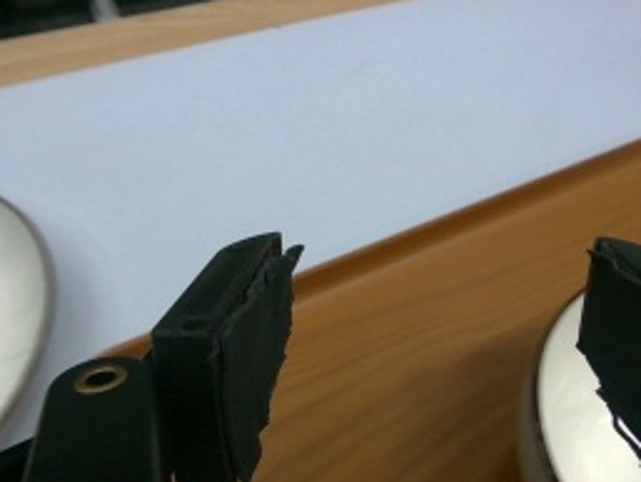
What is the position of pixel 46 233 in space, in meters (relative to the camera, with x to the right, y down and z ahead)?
(-0.128, -0.003, 0.272)

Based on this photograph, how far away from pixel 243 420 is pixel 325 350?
0.478 feet

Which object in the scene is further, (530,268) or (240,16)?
(240,16)

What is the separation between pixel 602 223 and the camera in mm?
265

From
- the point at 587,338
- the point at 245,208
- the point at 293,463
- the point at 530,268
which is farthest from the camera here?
the point at 245,208

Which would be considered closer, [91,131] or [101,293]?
[101,293]

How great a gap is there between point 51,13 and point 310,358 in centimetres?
157.4

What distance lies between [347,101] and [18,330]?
21.7 centimetres

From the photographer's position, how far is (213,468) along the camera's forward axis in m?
0.074

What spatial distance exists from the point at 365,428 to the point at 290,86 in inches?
9.01

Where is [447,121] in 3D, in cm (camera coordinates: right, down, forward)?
(7.9, -7.3, 32.6)

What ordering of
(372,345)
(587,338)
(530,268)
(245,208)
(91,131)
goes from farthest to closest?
1. (91,131)
2. (245,208)
3. (530,268)
4. (372,345)
5. (587,338)

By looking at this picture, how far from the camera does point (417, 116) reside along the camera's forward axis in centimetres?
33.0

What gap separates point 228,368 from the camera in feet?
0.241

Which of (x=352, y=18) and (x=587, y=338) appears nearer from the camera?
(x=587, y=338)

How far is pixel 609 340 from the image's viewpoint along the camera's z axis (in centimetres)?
8.7

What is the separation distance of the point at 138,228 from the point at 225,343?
0.214 meters

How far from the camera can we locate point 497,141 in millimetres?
314

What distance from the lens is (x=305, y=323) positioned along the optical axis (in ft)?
0.754

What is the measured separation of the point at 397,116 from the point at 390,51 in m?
0.075

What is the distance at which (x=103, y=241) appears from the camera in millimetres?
268

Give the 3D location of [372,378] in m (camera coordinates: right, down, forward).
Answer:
(0.021, 0.055, 0.213)

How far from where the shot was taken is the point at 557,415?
14.7cm
